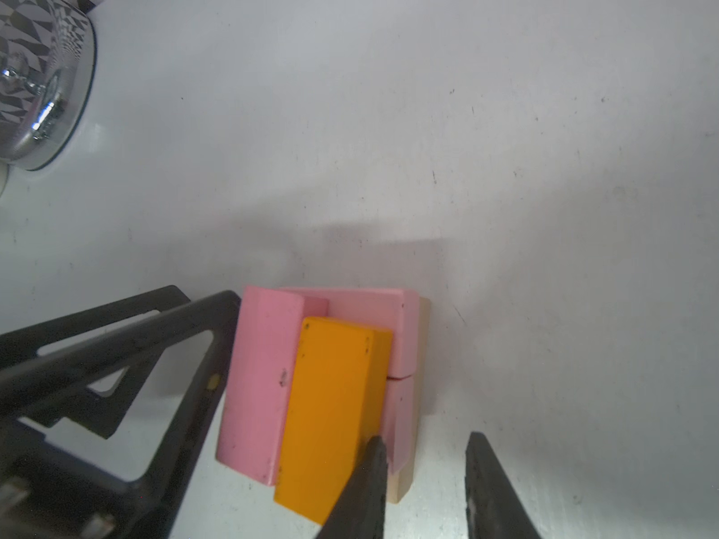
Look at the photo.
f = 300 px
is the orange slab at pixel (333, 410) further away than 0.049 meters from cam yep
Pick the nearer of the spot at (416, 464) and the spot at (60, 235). the spot at (416, 464)
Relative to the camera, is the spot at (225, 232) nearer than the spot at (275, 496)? nope
